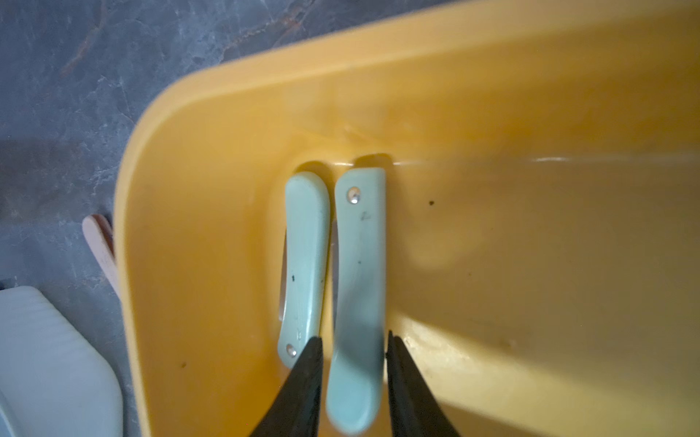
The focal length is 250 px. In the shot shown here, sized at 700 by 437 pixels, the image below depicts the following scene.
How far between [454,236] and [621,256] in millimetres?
48

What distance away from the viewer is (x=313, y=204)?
10.7 cm

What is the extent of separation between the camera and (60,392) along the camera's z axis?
20.8 centimetres

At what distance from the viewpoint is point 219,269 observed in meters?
0.10

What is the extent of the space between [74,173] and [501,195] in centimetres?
32.4

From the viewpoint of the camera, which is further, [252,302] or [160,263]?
[252,302]

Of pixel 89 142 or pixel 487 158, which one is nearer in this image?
pixel 487 158

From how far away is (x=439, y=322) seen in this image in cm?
10.2

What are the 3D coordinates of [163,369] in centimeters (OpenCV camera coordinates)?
(-6.6, 5.2, 8.7)

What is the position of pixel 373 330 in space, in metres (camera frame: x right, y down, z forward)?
(0.009, 0.041, 0.092)

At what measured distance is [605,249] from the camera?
78 mm

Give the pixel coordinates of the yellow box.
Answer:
(265, 75)

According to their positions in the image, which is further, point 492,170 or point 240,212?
point 240,212

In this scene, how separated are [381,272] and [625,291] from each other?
0.252ft

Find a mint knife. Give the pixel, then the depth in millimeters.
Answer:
[360, 264], 95 millimeters

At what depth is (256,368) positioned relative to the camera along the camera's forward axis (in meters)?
0.12

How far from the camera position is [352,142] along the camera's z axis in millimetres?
92

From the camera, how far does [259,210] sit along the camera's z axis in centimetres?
11.4

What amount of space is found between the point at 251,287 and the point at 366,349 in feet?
0.20
